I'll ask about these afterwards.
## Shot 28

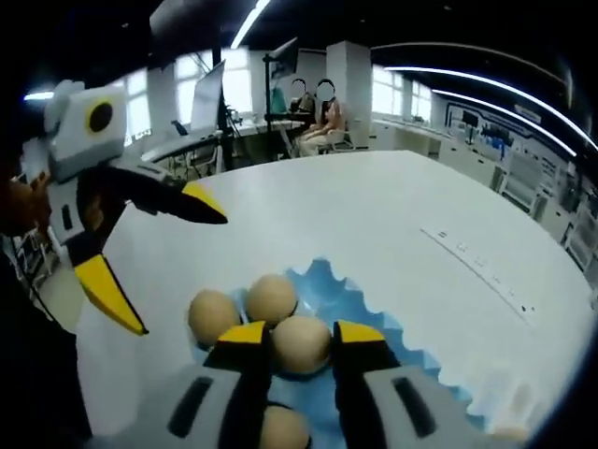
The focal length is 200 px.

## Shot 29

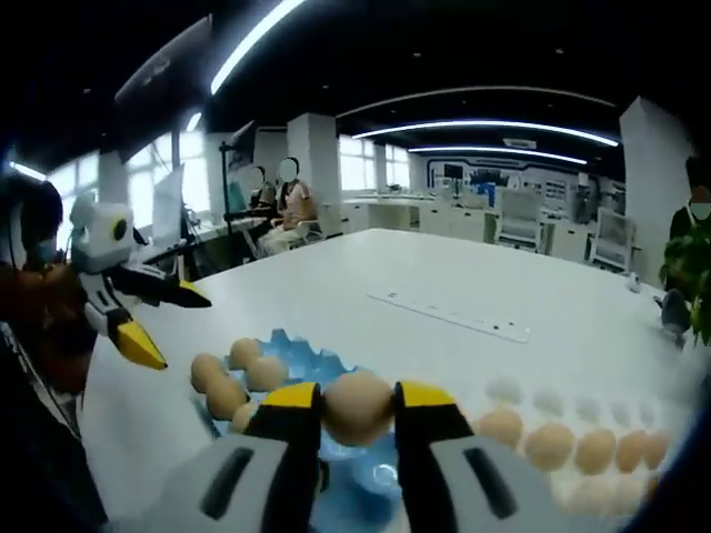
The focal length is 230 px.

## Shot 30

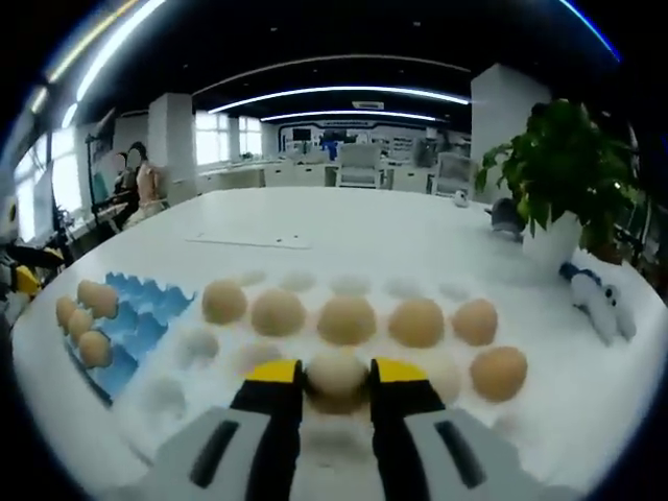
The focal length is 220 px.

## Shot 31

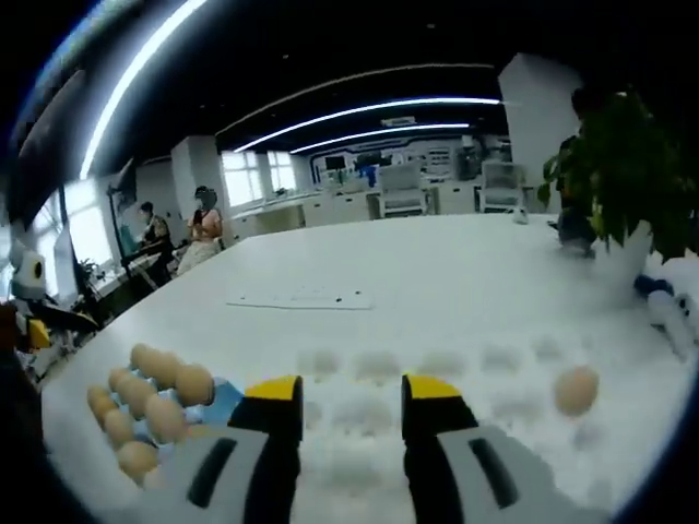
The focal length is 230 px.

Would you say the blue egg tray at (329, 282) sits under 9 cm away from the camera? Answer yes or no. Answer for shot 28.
No

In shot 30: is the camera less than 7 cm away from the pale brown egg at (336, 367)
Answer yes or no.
No

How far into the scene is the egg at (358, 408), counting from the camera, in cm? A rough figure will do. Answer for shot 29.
10 cm

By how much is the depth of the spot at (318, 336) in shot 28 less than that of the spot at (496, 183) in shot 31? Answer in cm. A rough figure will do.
190 cm

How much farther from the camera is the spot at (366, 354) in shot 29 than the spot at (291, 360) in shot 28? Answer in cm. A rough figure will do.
20 cm

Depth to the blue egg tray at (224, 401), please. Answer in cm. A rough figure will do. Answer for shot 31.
16 cm

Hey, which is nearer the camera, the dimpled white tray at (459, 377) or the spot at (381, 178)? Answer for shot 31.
The dimpled white tray at (459, 377)

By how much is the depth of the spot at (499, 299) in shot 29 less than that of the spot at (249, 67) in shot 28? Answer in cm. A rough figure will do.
262 cm

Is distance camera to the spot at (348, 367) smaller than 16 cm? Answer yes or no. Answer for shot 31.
No

